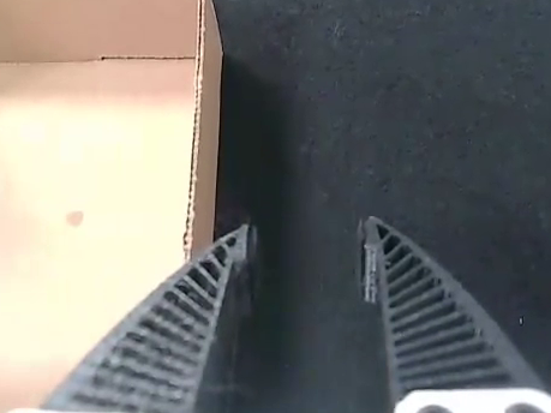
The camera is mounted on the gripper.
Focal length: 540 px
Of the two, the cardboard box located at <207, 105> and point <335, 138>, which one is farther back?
Point <335, 138>.

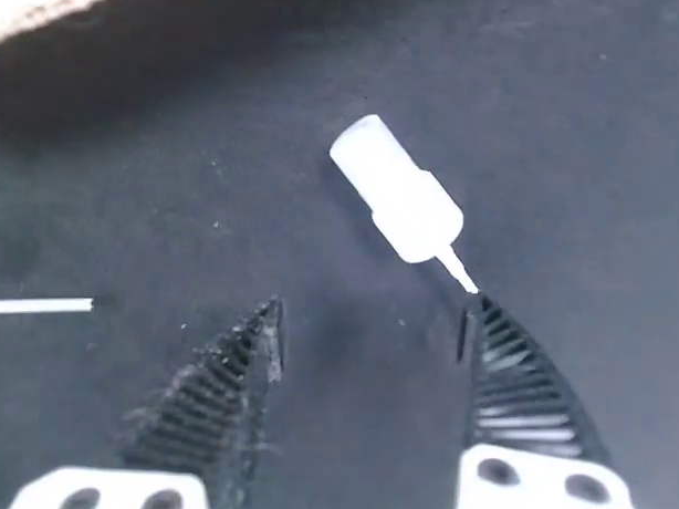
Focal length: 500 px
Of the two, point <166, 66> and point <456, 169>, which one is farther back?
Point <456, 169>.

